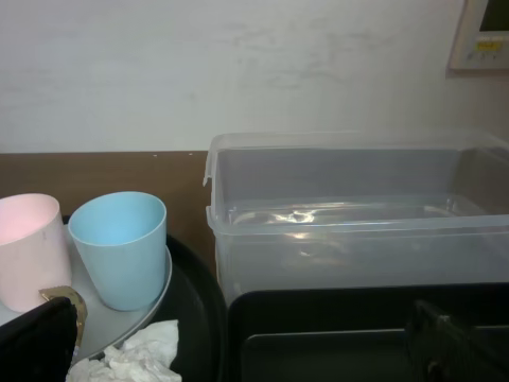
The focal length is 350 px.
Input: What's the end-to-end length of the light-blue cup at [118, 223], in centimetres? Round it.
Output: 10 centimetres.
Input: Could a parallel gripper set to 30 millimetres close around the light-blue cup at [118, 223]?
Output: No.
